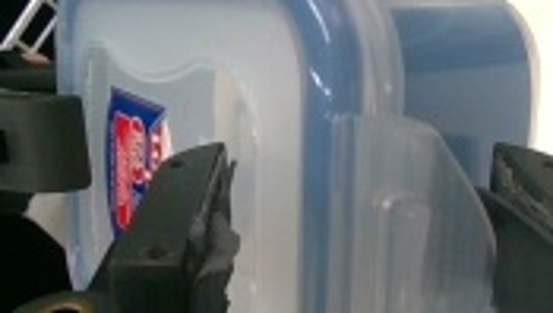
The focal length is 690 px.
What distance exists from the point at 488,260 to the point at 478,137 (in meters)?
0.026

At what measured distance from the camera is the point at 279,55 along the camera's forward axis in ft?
0.294

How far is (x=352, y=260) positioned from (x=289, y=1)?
0.110 feet

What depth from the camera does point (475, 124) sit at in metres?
0.116

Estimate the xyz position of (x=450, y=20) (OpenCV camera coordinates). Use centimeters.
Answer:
(2.9, -2.3, 11.4)

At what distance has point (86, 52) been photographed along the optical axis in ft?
0.565

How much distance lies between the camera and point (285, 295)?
3.57 inches

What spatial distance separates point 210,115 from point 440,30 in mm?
40

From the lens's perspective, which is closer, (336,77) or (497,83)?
(336,77)

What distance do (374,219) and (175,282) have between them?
0.028 meters

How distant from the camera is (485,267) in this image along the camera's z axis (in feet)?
0.327

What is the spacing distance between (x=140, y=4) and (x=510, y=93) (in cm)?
7.3

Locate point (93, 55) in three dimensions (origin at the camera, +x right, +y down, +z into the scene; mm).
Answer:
(-45, -25, 170)

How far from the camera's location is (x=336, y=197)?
0.082 meters

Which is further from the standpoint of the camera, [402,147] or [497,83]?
[497,83]

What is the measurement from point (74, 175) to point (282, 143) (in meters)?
0.093

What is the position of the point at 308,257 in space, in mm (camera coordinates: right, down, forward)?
(4, 13, 86)

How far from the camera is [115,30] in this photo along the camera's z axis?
0.154 meters

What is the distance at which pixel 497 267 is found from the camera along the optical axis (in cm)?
9.7

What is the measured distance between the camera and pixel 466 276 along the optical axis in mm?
99
